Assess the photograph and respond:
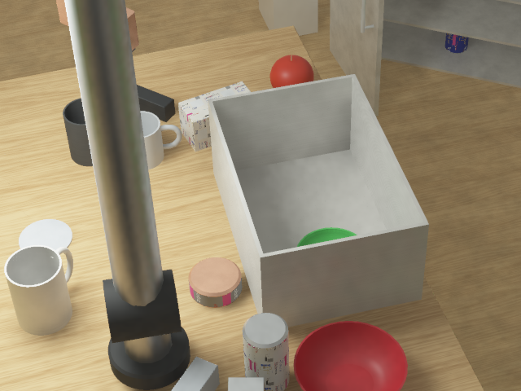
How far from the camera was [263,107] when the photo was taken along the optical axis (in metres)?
1.98

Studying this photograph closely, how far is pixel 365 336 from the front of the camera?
1.74 m

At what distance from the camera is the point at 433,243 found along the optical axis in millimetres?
2820

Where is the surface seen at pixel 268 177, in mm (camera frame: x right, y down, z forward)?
(14, -33, 2048)

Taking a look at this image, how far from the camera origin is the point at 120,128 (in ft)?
4.79

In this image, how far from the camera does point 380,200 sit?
6.386 ft

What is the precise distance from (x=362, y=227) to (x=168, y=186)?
35.7cm

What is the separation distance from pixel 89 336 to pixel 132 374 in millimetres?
133

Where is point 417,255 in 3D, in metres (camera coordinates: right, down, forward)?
(0.240, 0.092, 1.757)

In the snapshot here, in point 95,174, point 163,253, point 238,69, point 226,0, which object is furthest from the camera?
point 226,0

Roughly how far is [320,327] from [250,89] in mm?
654

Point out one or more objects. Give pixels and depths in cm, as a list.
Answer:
- can [215,282]: 182.7 cm
- mug [43,299]: 174.9 cm

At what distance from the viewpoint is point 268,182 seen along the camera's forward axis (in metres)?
2.04

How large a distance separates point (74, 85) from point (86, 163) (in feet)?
0.80

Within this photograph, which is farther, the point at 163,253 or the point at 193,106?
the point at 193,106

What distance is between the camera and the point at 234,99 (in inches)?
76.85

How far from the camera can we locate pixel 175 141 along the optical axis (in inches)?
82.04

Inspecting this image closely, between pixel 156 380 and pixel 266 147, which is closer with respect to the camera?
pixel 156 380
